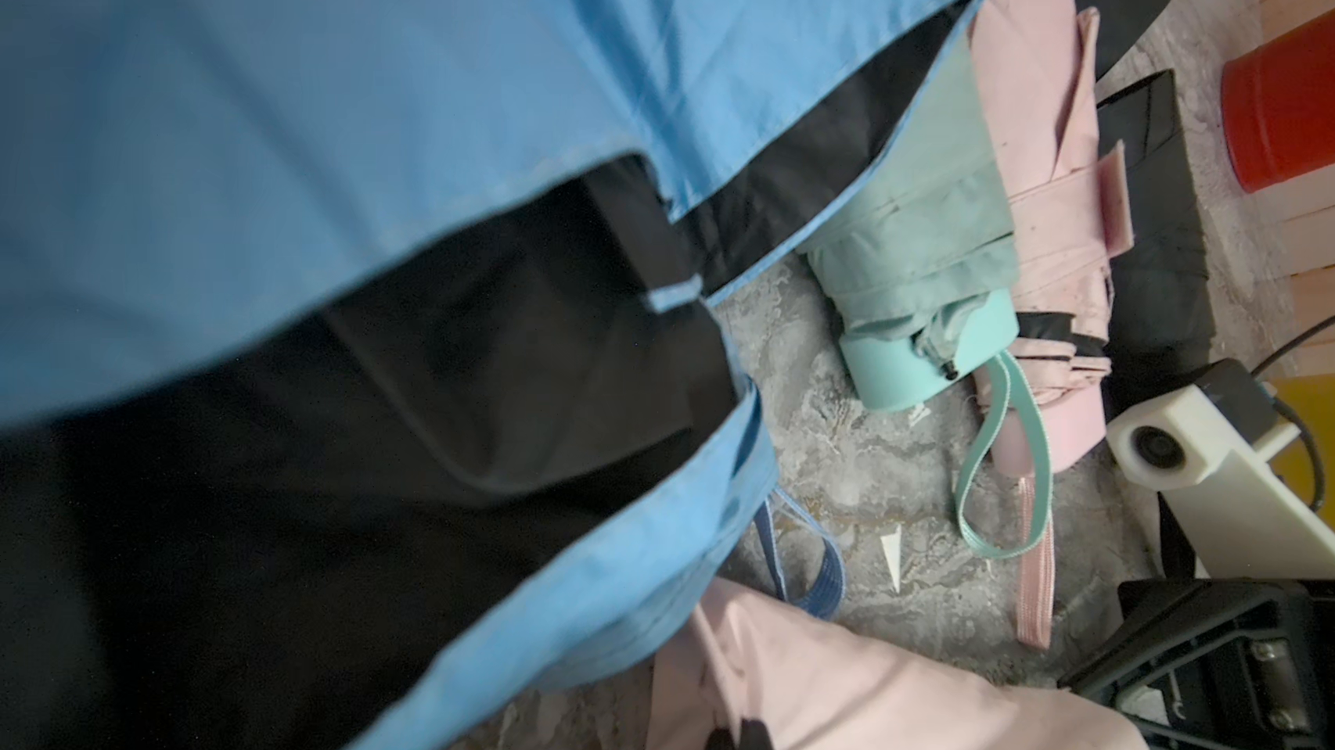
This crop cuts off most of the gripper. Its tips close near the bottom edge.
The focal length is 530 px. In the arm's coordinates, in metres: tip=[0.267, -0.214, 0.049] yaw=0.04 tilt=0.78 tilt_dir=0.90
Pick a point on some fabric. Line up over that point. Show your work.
Fabric: at (274, 127)
Going straight down, the gripper lands at: (656, 688)
Error right in the image ≈ -0.061 m
Error up in the image ≈ 0.063 m
Image right, in the arm's axes = (cos(yaw), sin(yaw)) = (cos(0.04), sin(0.04)) = (0.999, 0.040)
Image up, in the arm's axes = (-sin(yaw), cos(yaw)) = (-0.040, 0.999)
Move = error right × image right + error up × image up = -0.061 × (0.999, 0.040) + 0.063 × (-0.040, 0.999) = (-0.063, 0.060) m
Target = tip + move = (0.267, -0.214) + (-0.063, 0.060) = (0.204, -0.154) m
Distance to move = √((-0.063)² + 0.060²) = 0.087 m
Lined up already (within 0.02 m)? 0.087 ≥ 0.02, so no
